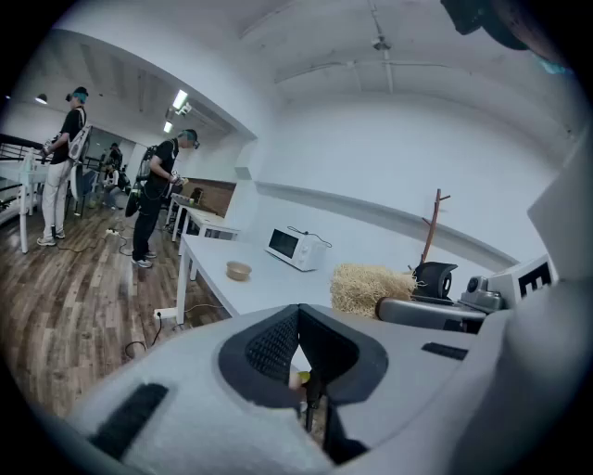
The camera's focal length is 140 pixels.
How far off is the point at (318, 365) from the point at (179, 261)?
Options: 888.4 cm | 119.4 cm | 233.1 cm | 455.1 cm

233.1 cm

How far back from the lens is the point at (318, 365)?
Options: 12.5 cm | 8.0 cm

8.0 cm

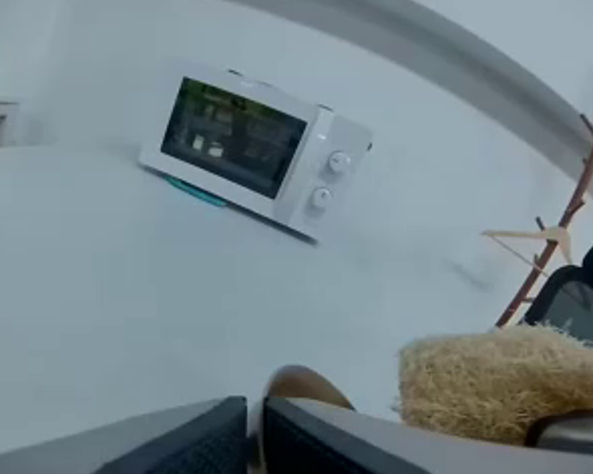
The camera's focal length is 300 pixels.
How far off is the point at (252, 93) from the point at (467, 57)?
Options: 186.0 cm | 403.0 cm | 85.8 cm | 873.3 cm

85.8 cm

How far back from the lens is the point at (467, 57)?
Options: 92.7 cm | 295.4 cm | 527.3 cm | 165.5 cm

92.7 cm

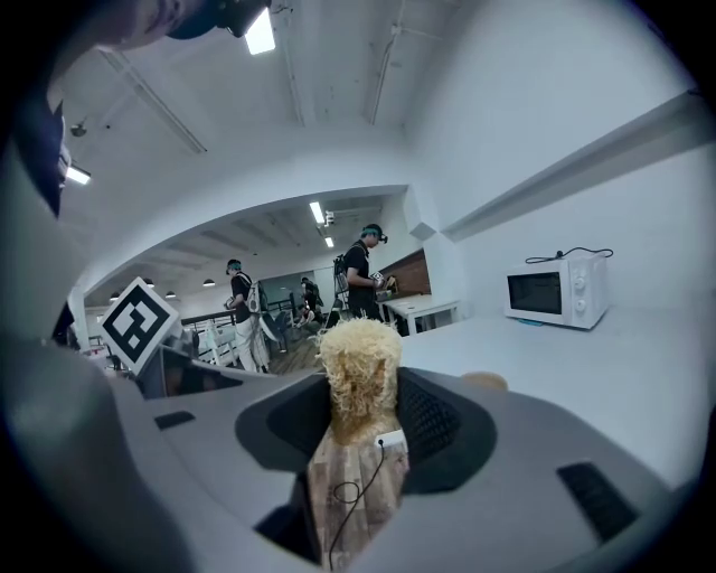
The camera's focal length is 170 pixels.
How far off is the point at (309, 167) from the point at (222, 368)?
Options: 331.1 cm | 217.8 cm | 143.3 cm

217.8 cm

How far back from the lens is the point at (486, 376)?
Options: 29.8 cm | 62.6 cm

29.8 cm

